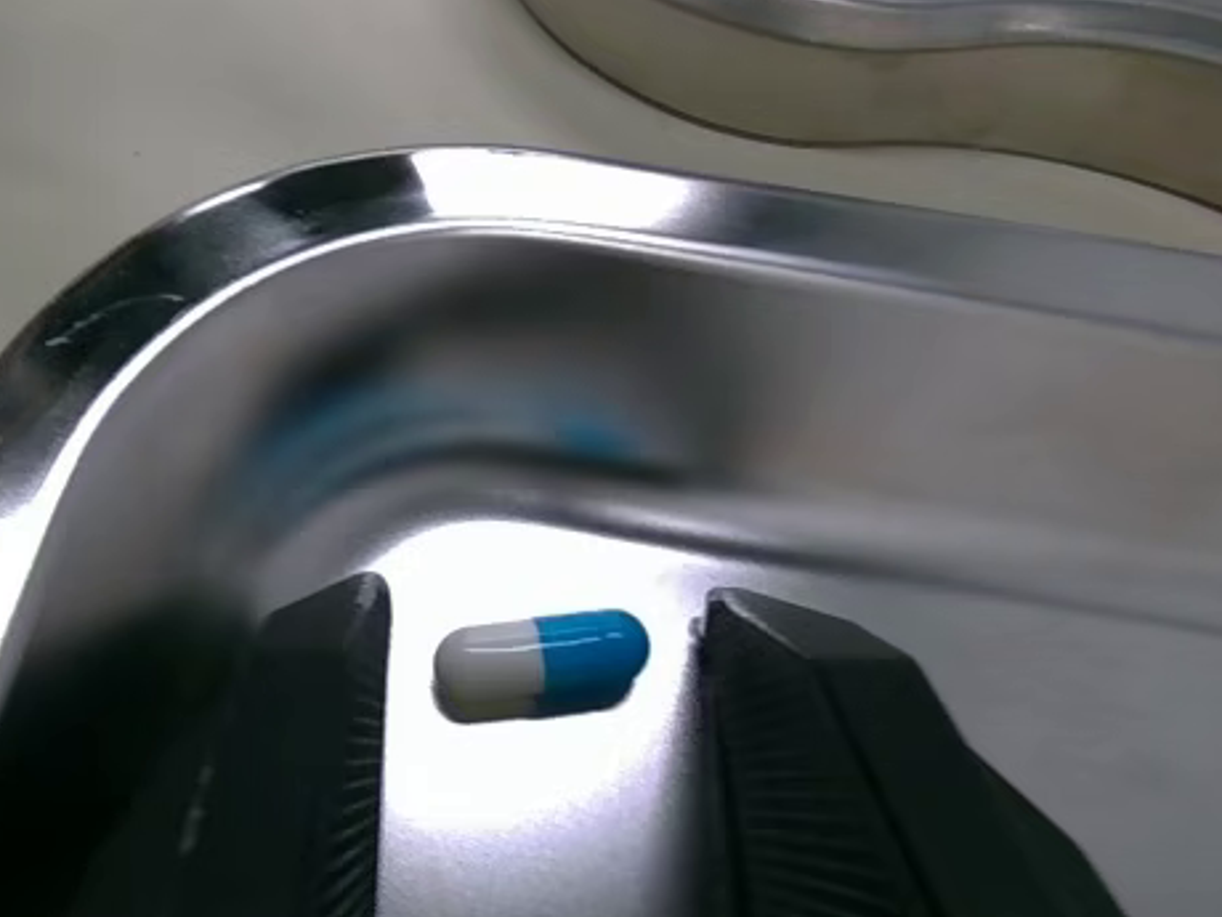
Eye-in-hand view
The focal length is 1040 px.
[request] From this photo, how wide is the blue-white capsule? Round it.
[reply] 1 centimeter
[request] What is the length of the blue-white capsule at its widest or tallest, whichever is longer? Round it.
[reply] 2 centimeters
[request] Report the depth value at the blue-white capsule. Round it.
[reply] 10 centimeters
